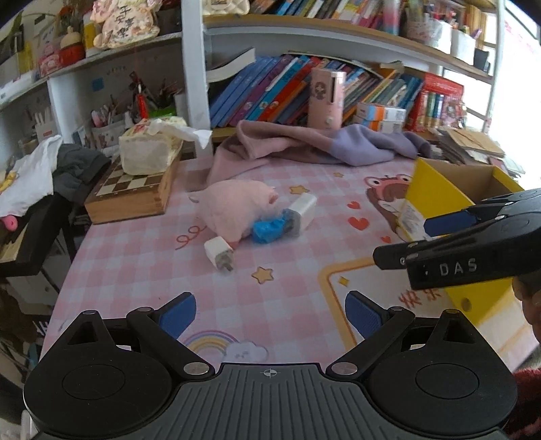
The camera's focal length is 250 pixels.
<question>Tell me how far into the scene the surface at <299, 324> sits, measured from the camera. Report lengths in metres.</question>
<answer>0.249</answer>
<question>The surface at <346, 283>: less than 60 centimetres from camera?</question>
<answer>Yes.</answer>
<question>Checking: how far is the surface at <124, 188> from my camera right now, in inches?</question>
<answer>14.3</answer>
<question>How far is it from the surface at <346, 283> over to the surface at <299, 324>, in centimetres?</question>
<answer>8.0</answer>
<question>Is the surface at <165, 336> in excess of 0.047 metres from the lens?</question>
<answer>Yes.</answer>
